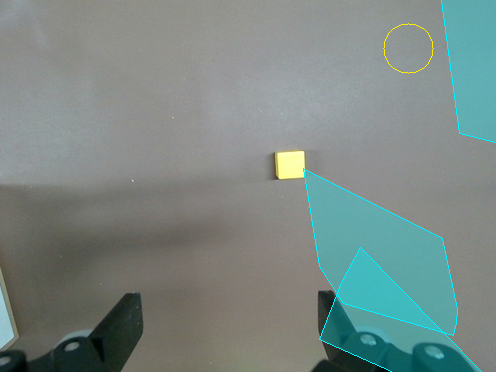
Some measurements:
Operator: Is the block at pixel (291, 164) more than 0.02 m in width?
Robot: yes
